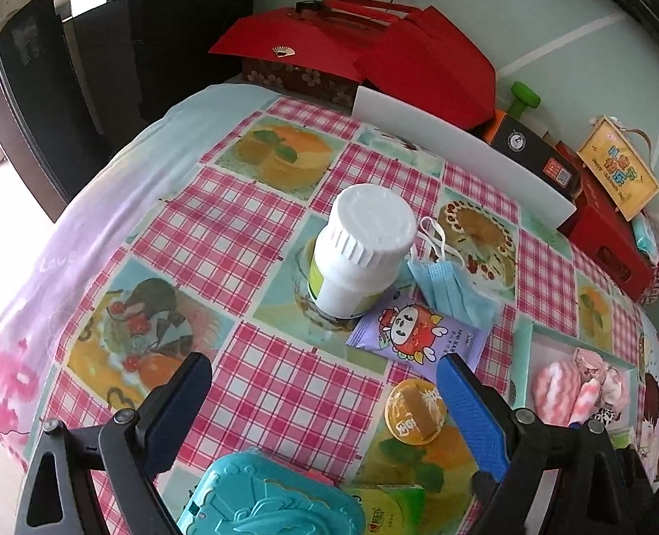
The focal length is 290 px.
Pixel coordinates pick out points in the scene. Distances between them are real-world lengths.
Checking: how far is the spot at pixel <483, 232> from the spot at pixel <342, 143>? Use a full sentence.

The distance separating the spot at pixel <483, 232> and the spot at pixel <342, 143> is roughly 19.9 cm.

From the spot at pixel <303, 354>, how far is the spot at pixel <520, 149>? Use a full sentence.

The Euclidean distance from the spot at pixel <303, 354> to the spot at pixel <520, 149> measures 41.0 cm.

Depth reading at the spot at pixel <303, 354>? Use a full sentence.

In this image, the depth of the spot at pixel <303, 354> is roughly 21.3 cm.

